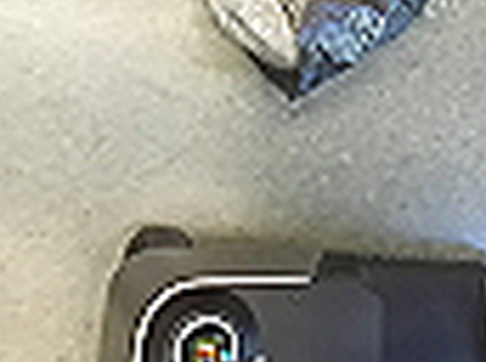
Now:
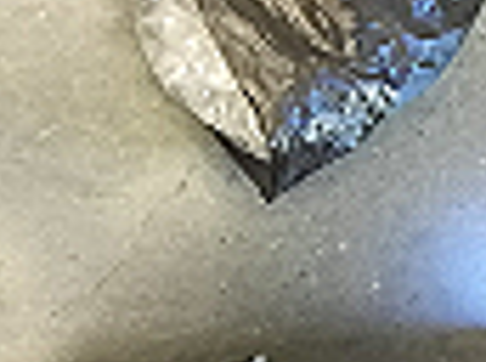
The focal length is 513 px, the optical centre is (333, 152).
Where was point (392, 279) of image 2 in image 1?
[385, 189]
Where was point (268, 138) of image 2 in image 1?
[296, 35]
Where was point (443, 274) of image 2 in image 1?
[426, 190]
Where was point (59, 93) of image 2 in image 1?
[148, 24]
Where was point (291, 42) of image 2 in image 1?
out of view
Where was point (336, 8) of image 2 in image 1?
out of view
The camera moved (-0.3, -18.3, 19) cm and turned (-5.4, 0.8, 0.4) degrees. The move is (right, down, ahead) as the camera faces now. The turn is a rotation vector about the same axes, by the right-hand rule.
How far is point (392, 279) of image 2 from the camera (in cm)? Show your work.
Same point in image 1: (385, 189)
Lens distortion: small
Without the rotation = (385, 189) rotated by (5.4, -0.8, -0.4) degrees = (378, 140)
Shift in y = 140 - 279 = -139 px
Pixels from centre = 140 - 152 = -12 px
Depth = (focal length * move down - pixels from centre * move ahead) / shift = (513 * (-18.3) - (-12) * 19) / (-139) = (-9387.9 - (-228)) / (-139) = -9159.9 / (-139) = 65.9 cm
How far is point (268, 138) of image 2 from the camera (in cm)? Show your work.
Same point in image 1: (296, 35)
Lens distortion: small
Without the rotation = (296, 35) rotated by (5.4, -0.8, -0.4) degrees = (287, -17)
Shift in y = -17 - 138 = -155 px
Pixels from centre = -17 - 152 = -169 px
Depth = (focal length * move down - pixels from centre * move ahead) / shift = (513 * (-18.3) - (-169) * 19) / (-155) = (-9387.9 - (-3211)) / (-155) = -6176.9 / (-155) = 39.9 cm
